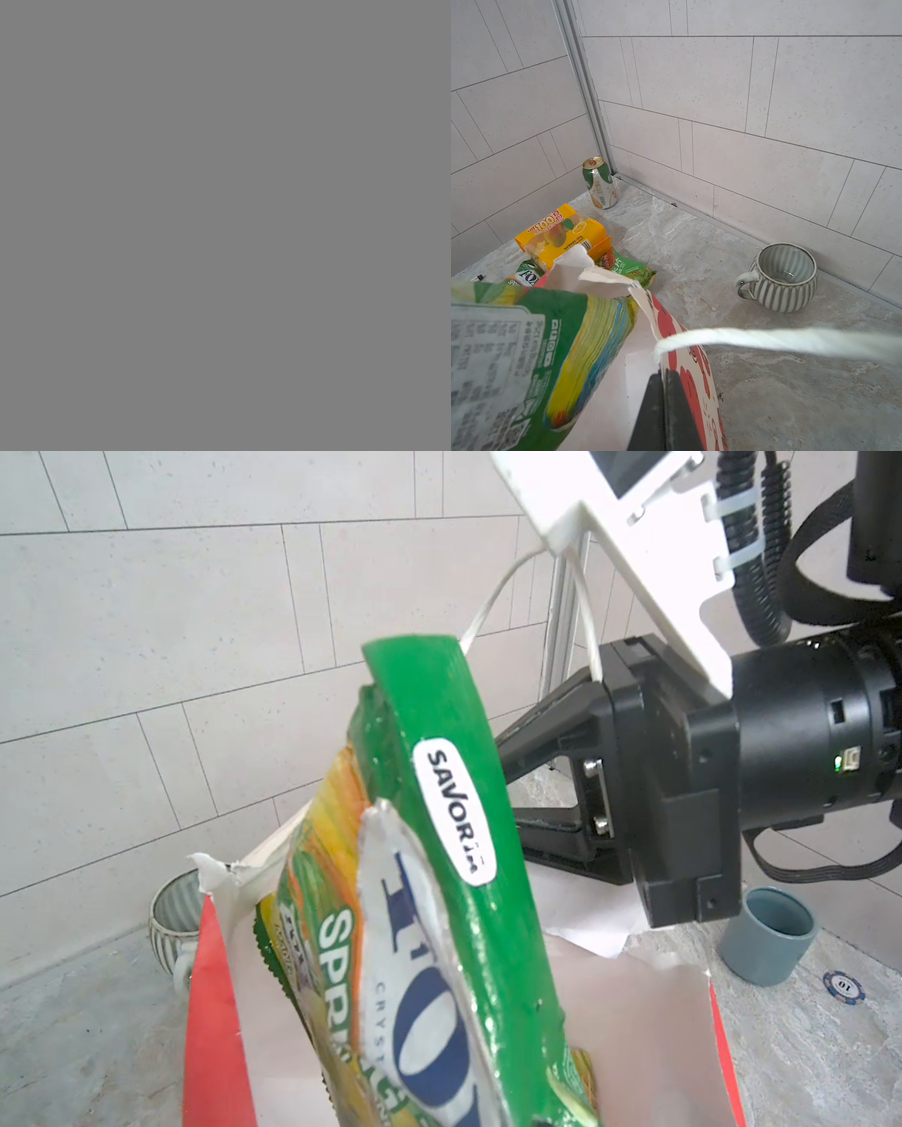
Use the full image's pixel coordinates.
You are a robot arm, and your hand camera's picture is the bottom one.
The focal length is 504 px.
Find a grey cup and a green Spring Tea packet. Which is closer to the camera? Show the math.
Grey cup: at (768, 933), depth: about 49.9 cm
Green Spring Tea packet: at (444, 996), depth: about 8.4 cm
Comparison: 8.4 < 49.9
Closer to the camera: green Spring Tea packet
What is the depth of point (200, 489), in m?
0.416
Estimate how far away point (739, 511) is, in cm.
13.7
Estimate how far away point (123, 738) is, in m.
0.458
